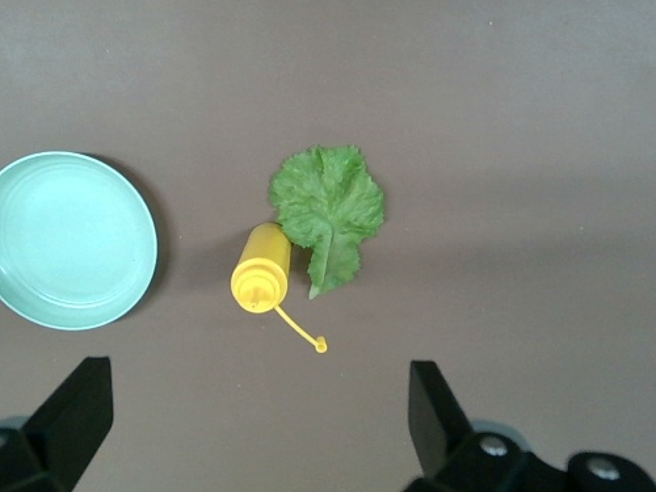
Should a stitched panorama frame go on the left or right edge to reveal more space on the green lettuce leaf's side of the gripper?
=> right
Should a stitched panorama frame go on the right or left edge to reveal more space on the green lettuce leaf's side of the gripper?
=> right
